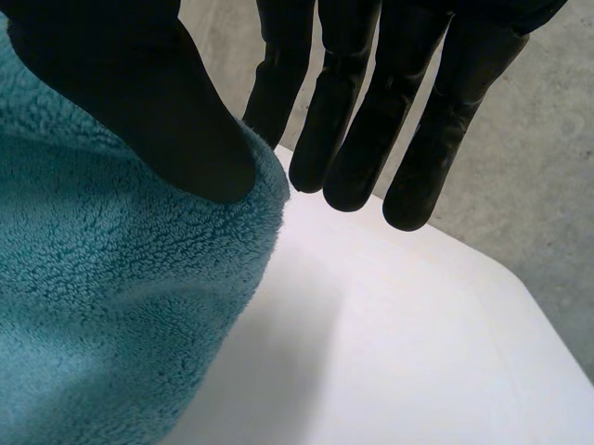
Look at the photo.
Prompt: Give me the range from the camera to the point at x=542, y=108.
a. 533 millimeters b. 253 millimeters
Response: a.

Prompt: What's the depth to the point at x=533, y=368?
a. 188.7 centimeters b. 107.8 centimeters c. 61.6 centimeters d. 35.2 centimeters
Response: d.

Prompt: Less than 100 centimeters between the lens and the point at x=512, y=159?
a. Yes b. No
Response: a.

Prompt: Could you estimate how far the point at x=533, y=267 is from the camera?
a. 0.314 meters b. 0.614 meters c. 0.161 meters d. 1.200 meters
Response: b.

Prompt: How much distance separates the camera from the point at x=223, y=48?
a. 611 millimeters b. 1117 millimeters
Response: a.

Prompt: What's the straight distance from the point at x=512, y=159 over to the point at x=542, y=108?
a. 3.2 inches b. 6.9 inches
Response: a.

